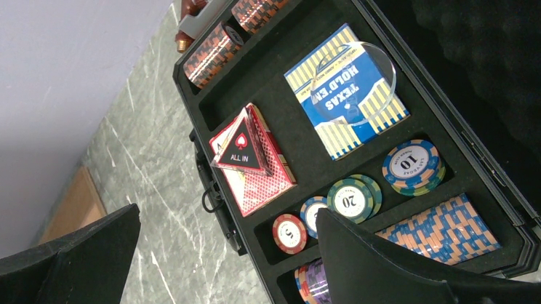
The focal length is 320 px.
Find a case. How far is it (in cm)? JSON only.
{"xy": [249, 81], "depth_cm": 34.1}
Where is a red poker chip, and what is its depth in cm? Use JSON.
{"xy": [289, 230], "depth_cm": 30.9}
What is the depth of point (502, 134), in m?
0.20
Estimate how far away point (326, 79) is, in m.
0.26
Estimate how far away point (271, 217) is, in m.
0.30
